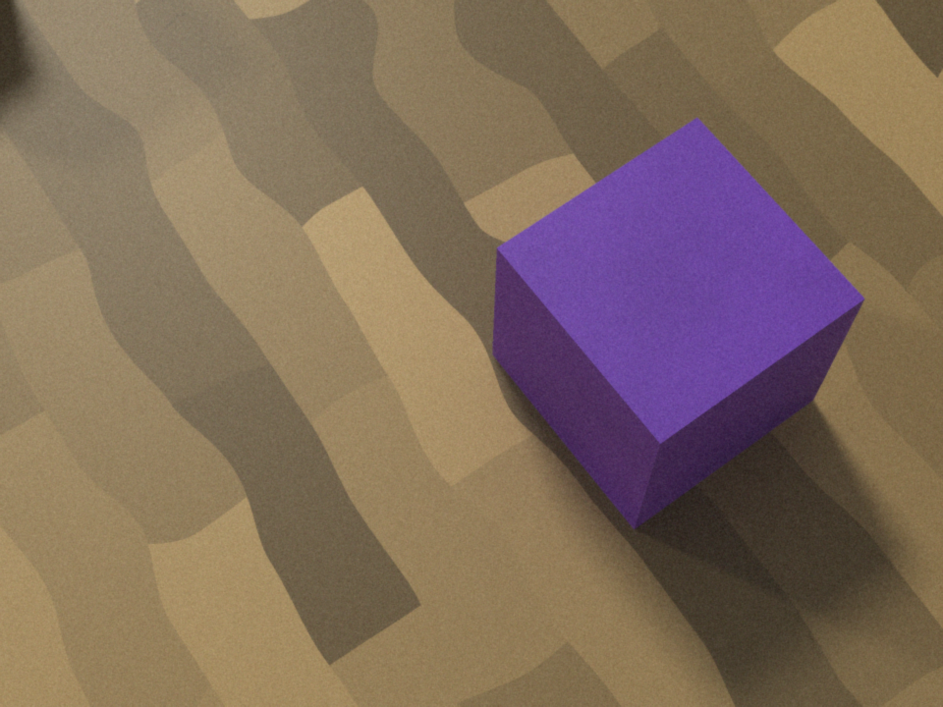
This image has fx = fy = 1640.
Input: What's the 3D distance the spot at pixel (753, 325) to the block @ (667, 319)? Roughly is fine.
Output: 16 millimeters
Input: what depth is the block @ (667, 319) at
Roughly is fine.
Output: 298 millimeters
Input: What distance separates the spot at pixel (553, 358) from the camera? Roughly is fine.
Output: 313 millimeters
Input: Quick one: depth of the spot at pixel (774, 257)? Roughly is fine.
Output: 303 millimeters
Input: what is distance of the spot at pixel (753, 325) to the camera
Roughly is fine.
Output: 297 millimeters
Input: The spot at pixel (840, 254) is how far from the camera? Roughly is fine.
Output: 358 millimeters
